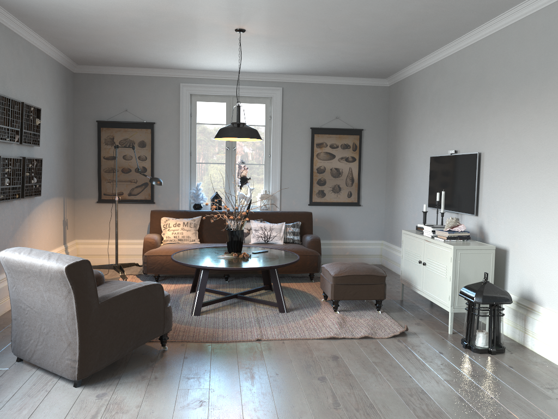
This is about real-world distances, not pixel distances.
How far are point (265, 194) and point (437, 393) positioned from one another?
14.0ft

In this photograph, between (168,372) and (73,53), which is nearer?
(168,372)

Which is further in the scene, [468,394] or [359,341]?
[359,341]

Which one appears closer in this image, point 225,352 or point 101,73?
point 225,352

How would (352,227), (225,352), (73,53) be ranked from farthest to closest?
(352,227), (73,53), (225,352)

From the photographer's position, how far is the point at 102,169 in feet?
22.0

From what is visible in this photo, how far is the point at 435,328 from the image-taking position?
425 centimetres

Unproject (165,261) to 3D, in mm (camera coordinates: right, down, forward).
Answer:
(-1316, 633, 5598)

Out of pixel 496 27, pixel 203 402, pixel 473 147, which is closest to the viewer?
pixel 203 402

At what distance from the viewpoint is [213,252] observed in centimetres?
512

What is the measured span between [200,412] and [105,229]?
15.2ft

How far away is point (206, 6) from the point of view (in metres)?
4.12

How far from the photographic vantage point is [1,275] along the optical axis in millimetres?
4447

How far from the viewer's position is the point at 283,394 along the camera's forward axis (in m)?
2.93

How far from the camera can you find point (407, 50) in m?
5.42

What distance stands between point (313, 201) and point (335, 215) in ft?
1.36

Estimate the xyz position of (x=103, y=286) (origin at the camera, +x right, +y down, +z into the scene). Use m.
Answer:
(-1.36, 0.62, 3.73)

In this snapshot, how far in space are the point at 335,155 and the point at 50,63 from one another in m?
3.89

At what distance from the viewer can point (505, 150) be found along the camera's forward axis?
4.22m

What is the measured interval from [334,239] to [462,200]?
261 centimetres

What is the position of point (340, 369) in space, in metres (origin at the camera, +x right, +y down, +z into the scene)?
(0.42, 1.12, 3.32)

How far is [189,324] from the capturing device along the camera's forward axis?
421cm

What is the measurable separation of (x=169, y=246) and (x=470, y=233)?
337 cm
